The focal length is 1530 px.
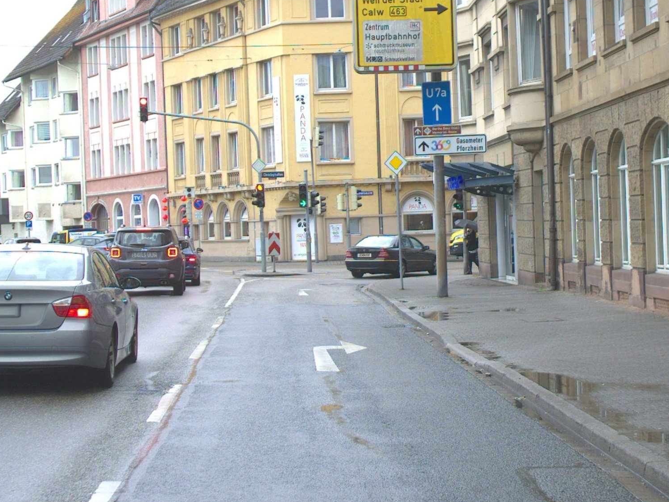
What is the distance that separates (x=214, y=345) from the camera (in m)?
20.0

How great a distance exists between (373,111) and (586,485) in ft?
207

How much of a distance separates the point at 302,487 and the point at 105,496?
1.17 meters

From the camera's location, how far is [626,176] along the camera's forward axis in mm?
26365

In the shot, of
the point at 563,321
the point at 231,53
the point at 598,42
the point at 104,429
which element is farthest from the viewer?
the point at 231,53

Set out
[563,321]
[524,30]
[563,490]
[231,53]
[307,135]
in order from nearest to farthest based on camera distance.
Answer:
[563,490] < [563,321] < [524,30] < [307,135] < [231,53]

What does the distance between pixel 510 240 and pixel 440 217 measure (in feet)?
124

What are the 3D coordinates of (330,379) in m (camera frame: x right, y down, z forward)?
(-0.04, 1.29, 15.44)

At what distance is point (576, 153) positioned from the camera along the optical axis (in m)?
30.8

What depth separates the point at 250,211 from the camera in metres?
78.2

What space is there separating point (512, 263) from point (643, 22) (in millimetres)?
17336

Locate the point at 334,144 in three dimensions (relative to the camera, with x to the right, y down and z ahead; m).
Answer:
(0.02, -5.00, 72.29)

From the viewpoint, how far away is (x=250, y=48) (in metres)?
76.4

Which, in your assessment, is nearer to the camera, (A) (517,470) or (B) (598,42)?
(A) (517,470)

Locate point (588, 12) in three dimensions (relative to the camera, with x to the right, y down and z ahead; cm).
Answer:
(480, -448, 2897)

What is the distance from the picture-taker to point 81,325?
13819 millimetres

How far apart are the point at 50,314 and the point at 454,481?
558 cm

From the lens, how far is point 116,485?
922 cm

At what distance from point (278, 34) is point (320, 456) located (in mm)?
64222

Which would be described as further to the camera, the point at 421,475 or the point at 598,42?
the point at 598,42

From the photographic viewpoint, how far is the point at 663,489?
9106 millimetres

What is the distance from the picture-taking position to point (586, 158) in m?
30.7

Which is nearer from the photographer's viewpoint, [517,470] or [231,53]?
[517,470]
